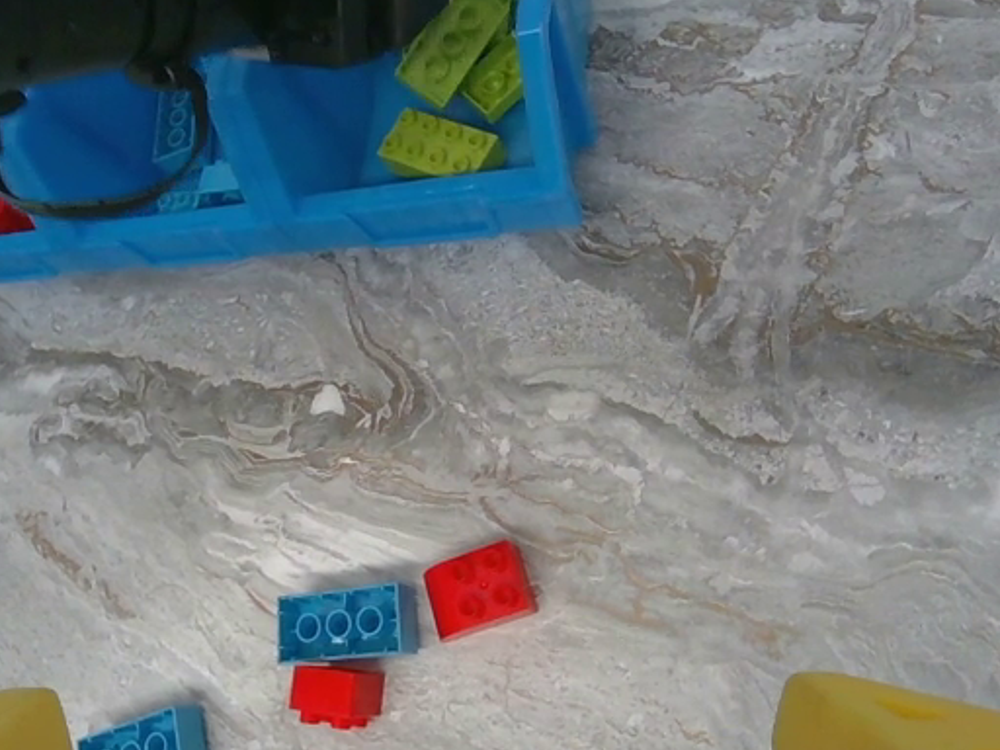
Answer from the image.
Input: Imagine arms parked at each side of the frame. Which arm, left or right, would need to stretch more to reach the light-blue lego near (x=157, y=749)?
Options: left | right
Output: right
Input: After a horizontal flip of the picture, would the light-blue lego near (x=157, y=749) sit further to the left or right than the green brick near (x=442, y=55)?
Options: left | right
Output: right
